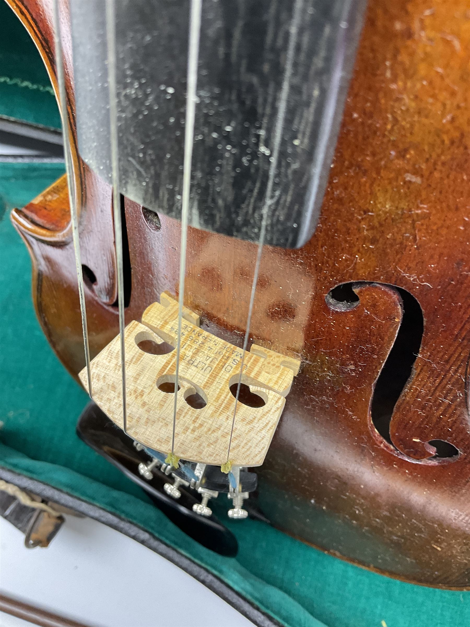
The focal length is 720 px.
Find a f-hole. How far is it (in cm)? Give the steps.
Position in the image: (394, 360)
Opposite edges: (364, 283), (424, 460)
Apparent span = sqrt((424 - 364)**2 + (460 - 283)**2) = 187 px
Physical span ~ 5.5 cm
Distance from the camera = focal length * physical span / apparent span = 720 * 5.5 / 187 = 21.2 cm
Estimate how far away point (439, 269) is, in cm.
18.9
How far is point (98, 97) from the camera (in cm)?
17.5
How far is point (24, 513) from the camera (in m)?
0.272
